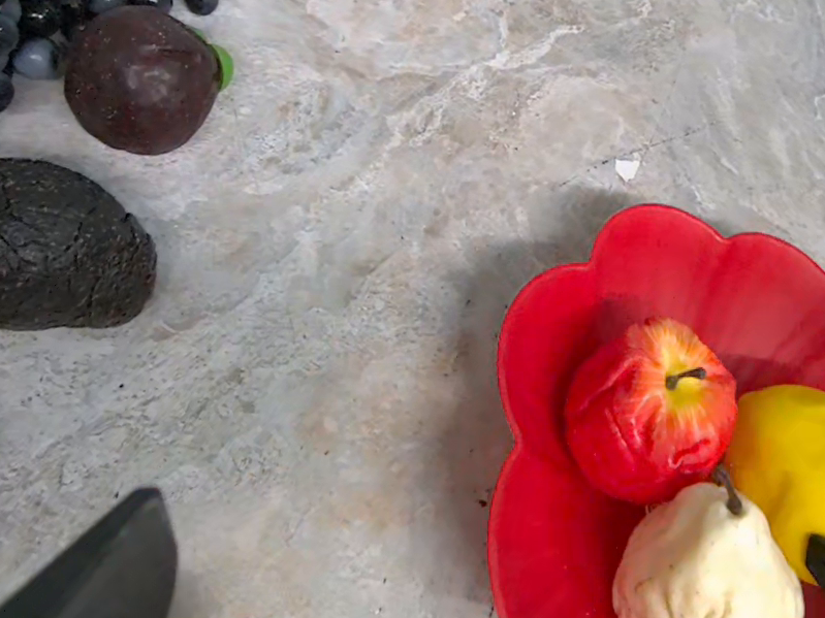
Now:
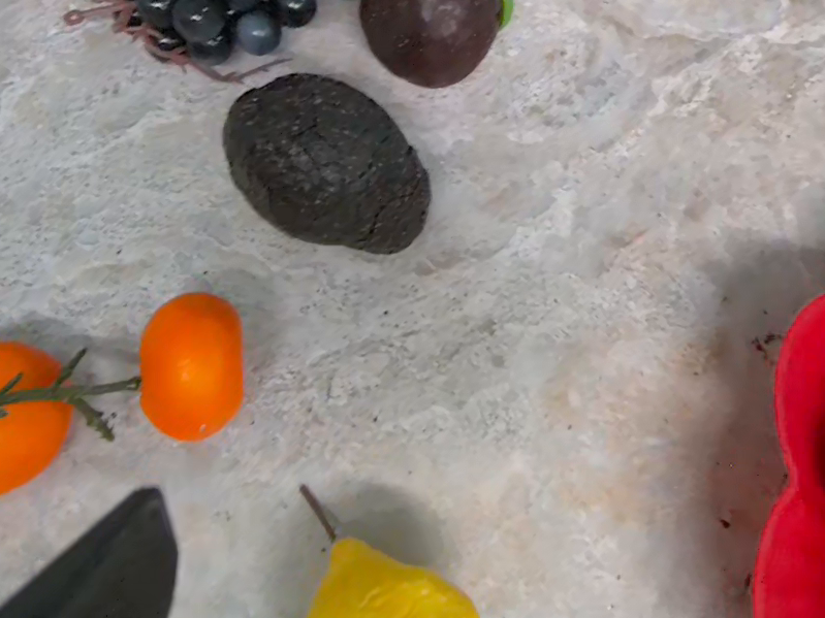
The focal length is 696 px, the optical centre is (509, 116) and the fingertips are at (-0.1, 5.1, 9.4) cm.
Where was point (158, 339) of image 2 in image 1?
out of view
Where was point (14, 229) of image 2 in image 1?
out of view
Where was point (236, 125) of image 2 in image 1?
out of view
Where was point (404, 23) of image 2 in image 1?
[110, 94]
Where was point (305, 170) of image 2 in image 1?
[0, 255]
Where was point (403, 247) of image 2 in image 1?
[132, 315]
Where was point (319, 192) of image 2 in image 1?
[19, 274]
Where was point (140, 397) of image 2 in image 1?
out of view
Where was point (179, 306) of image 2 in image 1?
out of view
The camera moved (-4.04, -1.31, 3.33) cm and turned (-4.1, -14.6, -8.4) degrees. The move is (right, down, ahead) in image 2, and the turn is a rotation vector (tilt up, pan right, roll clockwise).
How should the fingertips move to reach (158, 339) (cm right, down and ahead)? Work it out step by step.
In image 1: out of view, so can't triangulate
Depth by eye ≈ 21.9 cm
Right of the camera ≈ -11.0 cm
Down from the camera ≈ 6.6 cm
From the fingertips = (right, down, depth) − fingertips = (-11.0, 6.6, 21.9) − (-0.1, 5.1, 9.4) = (-10.9, 1.5, 12.5) cm
Between the fingers? no
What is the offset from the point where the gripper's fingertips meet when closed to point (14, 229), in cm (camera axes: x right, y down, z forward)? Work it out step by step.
In image 1: out of view, so can't triangulate
Depth by eye ≈ 25.8 cm
Right of the camera ≈ -18.4 cm
Down from the camera ≈ 3.9 cm
From the fingertips = (right, down, depth) − fingertips = (-18.4, 3.9, 25.8) − (-0.1, 5.1, 9.4) = (-18.3, -1.2, 16.4) cm
Between the fingers? no
